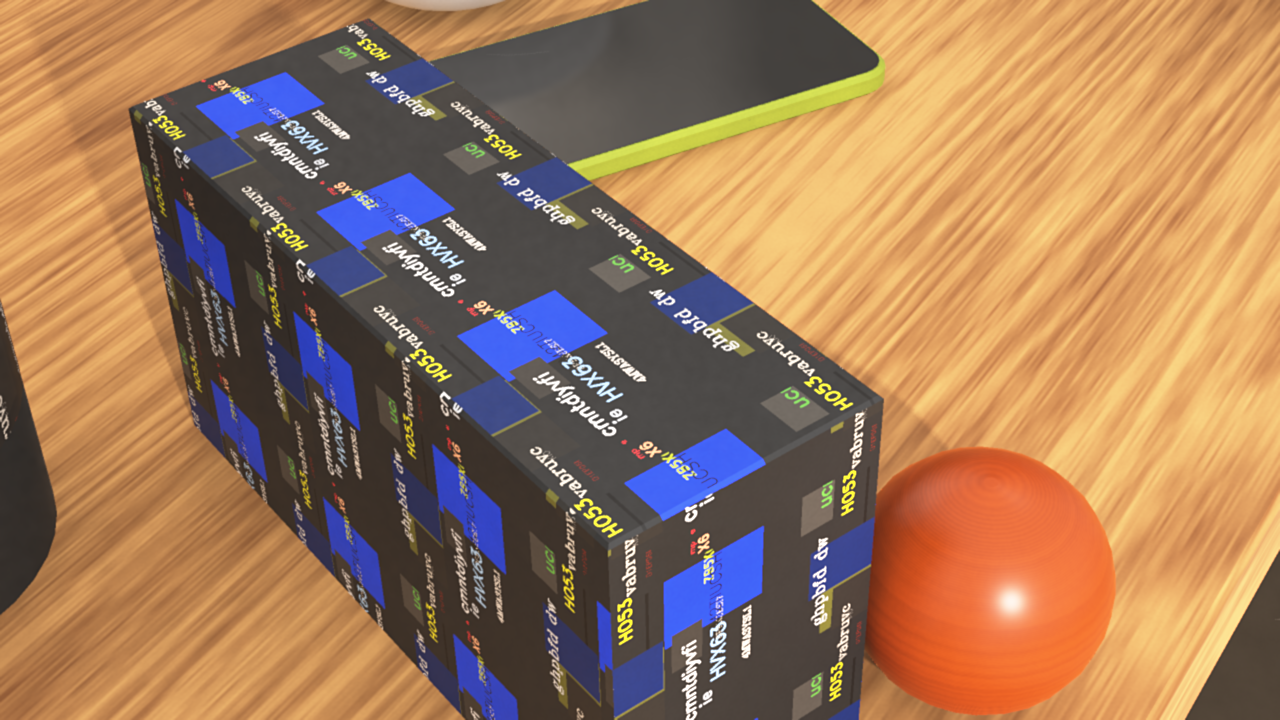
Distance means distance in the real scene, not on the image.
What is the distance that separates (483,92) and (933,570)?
0.273 m

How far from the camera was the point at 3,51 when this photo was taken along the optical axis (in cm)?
66.2

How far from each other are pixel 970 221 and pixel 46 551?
0.270 m

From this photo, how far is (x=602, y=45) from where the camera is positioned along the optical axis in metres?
0.642

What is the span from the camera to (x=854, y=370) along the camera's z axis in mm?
528

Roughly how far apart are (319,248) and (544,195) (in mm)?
49

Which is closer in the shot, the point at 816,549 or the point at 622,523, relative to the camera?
the point at 622,523

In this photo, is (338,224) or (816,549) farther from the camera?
(338,224)

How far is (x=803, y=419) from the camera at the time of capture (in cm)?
36.6

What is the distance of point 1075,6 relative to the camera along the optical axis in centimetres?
67.3

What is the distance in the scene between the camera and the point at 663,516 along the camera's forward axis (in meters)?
0.348

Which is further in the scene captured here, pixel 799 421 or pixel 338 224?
pixel 338 224

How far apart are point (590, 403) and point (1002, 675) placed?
4.14 inches

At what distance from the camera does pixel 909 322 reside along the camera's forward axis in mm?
543

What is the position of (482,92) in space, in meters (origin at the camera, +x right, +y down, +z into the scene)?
(-0.049, -0.083, 0.622)

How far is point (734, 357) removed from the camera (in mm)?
381

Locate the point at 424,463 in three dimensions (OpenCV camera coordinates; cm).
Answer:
(-4.2, 2.0, 39.5)

